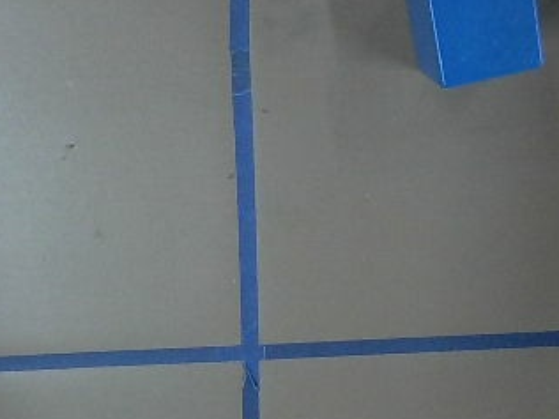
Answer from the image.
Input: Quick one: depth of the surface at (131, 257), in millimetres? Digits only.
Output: 462
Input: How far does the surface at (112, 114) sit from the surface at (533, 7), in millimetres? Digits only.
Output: 217
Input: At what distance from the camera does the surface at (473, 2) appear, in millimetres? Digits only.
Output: 378
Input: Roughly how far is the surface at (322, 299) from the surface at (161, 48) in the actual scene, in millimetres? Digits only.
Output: 170
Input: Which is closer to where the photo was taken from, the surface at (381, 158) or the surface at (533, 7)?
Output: surface at (533, 7)
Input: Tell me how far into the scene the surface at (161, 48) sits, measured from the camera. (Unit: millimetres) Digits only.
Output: 424
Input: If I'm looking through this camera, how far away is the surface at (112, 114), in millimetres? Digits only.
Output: 433
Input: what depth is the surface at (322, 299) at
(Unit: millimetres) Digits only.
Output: 479
